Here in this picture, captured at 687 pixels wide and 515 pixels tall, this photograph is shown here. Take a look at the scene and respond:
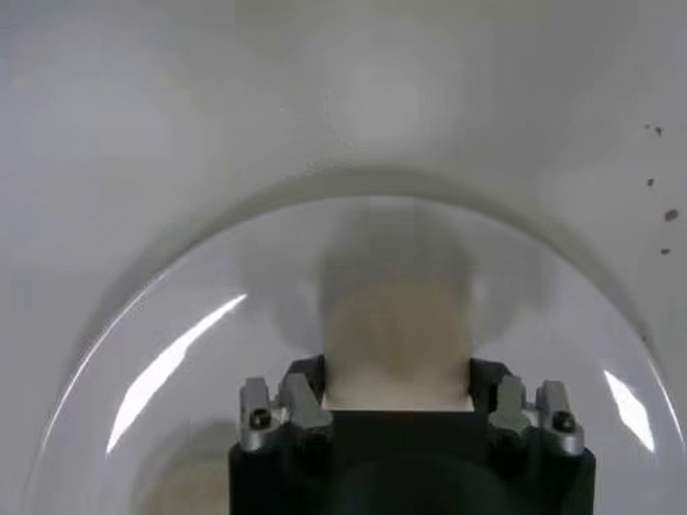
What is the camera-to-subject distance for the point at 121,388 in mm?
226

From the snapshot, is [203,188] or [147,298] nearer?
[147,298]

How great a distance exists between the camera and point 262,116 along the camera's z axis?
248 millimetres

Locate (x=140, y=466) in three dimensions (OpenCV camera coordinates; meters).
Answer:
(-0.099, 0.103, 0.230)

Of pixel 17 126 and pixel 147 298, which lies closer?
pixel 147 298

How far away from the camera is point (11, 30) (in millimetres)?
250

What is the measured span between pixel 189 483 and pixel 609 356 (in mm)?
219

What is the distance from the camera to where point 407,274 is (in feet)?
0.758

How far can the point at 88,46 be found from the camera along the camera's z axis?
0.250m

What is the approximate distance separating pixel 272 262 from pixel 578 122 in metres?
0.185

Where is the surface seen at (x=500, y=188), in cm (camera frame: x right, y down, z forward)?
(8.6, -3.8, 24.6)

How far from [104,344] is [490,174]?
212mm

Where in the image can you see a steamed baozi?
(392,340)

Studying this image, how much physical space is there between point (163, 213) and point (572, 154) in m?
0.225

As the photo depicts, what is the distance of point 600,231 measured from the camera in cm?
24.5

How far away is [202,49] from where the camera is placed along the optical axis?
25.0 centimetres

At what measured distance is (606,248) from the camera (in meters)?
0.244
